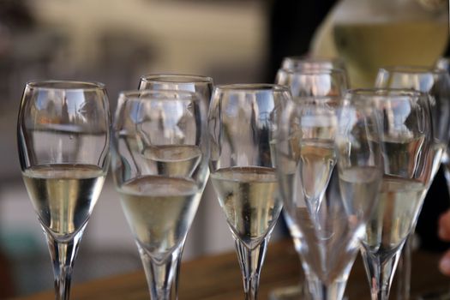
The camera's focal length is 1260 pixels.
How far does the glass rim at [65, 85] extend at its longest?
0.049 metres

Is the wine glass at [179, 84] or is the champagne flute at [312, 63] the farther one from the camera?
the champagne flute

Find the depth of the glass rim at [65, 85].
0.792 metres

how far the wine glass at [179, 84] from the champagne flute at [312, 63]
0.199 metres

